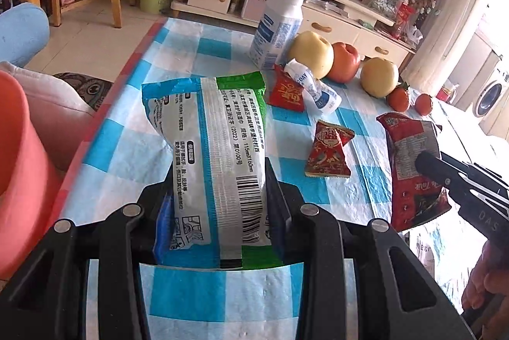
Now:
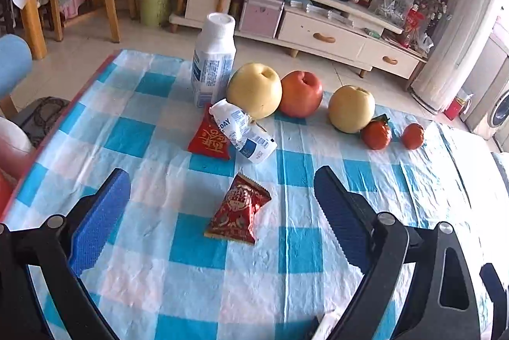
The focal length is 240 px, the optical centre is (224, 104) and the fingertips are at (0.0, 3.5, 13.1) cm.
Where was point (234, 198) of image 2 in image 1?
[327, 137]
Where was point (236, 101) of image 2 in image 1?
[302, 61]
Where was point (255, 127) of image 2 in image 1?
[320, 83]
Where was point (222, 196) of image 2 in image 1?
[309, 140]
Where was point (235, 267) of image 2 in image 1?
[337, 201]
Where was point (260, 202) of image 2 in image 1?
[345, 140]
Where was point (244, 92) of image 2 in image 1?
[308, 54]
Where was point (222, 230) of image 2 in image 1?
[321, 167]
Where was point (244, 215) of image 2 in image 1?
[338, 151]
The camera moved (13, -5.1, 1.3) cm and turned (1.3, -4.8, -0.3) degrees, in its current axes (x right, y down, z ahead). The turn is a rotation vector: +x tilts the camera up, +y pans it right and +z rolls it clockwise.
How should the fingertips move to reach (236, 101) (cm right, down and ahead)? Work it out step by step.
In image 1: (302, 61)
Lens distortion: small
Without the rotation = (302, 61) rotated by (-1.3, 4.8, 0.3) degrees = (325, 66)
Parallax in x = 325 - 236 = 89 px
Pixels from centre = 325 - 224 = 101 px
Depth = (focal length * move right - pixels from centre * move ahead) / parallax = (240 * 13 - 101 * 1.3) / 89 = (3120 - 131.3) / 89 = 2988.7 / 89 = 33.6 cm
Right of the camera = (x - centre x) * depth / focal length = (236 - 224) * 33.6 / 240 = 1.7 cm
Down from the camera = (y - centre y) * depth / focal length = (101 - 104) * 33.6 / 240 = -0.4 cm
Offset = (right, down, depth) - fingertips = (1.7, -0.4, 33.6) - (0.0, 3.5, 13.1) = (1.7, -3.9, 20.5) cm
Would the fingertips close on that exact spot? no
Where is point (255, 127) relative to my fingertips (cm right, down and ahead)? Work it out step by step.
In image 1: (320, 83)
Lens distortion: too large to triangulate
Depth ~ 30.2 cm
Right of the camera = (x - centre x) * depth / focal length = (255 - 224) * 30.2 / 240 = 3.9 cm
Down from the camera = (y - centre y) * depth / focal length = (127 - 104) * 30.2 / 240 = 2.9 cm
Offset = (right, down, depth) - fingertips = (3.9, 2.9, 30.2) - (0.0, 3.5, 13.1) = (3.9, -0.6, 17.1) cm
Would the fingertips close on that exact spot? no
